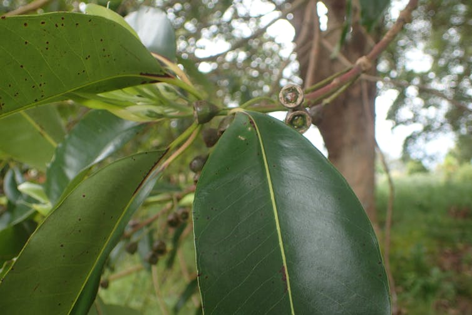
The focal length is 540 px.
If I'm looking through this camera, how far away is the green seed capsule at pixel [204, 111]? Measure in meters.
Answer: The depth is 0.25 meters.
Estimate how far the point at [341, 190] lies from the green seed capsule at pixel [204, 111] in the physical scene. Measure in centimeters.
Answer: Straight line: 8 centimeters.
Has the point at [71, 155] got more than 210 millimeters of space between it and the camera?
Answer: yes
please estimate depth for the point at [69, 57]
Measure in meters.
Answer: The depth is 0.22 meters.
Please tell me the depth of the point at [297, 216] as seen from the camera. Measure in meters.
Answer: Maybe 0.21 meters.
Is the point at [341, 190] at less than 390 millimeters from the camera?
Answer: yes
